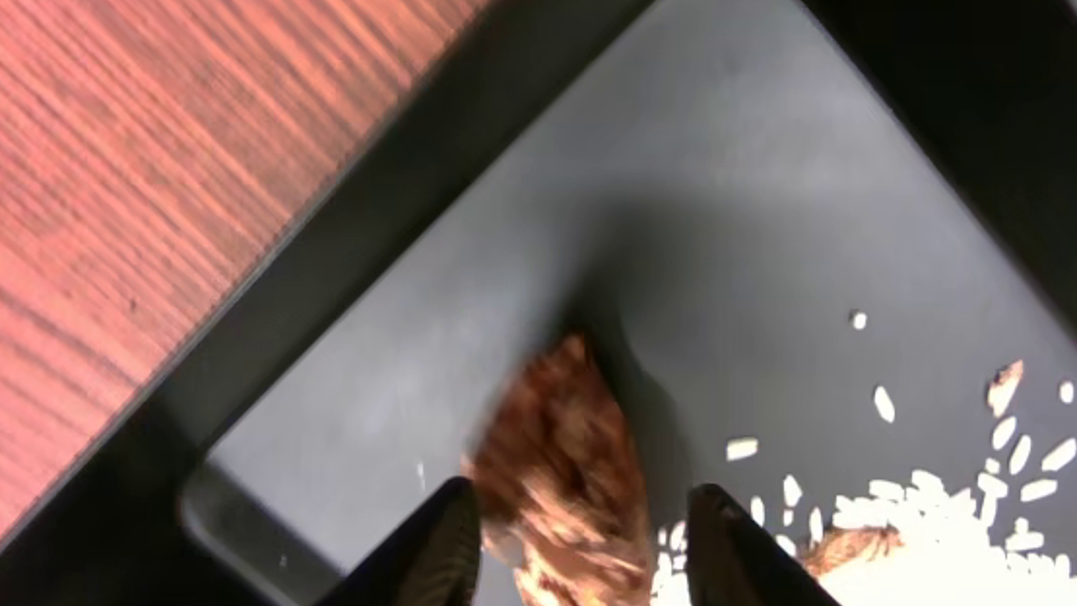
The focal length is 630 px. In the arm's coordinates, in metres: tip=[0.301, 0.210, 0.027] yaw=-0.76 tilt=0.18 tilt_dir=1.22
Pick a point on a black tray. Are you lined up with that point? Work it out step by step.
Black tray: at (944, 12)
Where the gripper would land: (581, 506)
Error right in the image ≈ 0.054 m
Error up in the image ≈ 0.074 m
Image right, in the arm's axes = (cos(yaw), sin(yaw)) = (cos(-0.76), sin(-0.76)) = (0.725, -0.689)
Image up, in the arm's axes = (-sin(yaw), cos(yaw)) = (0.689, 0.725)
Move = error right × image right + error up × image up = 0.054 × (0.725, -0.689) + 0.074 × (0.689, 0.725) = (0.090, 0.016) m
Goal = tip + move = (0.301, 0.210) + (0.090, 0.016) = (0.391, 0.226) m
Distance to move = √(0.090² + 0.016²) = 0.091 m
Lined up (within 0.02 m)? 0.091 ≥ 0.02, so no
